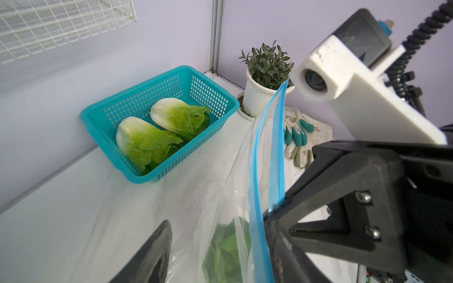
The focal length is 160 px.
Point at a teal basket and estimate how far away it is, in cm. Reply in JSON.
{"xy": [183, 84], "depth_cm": 58.4}
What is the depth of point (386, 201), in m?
0.09
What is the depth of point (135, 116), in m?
0.50
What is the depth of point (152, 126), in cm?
41.9
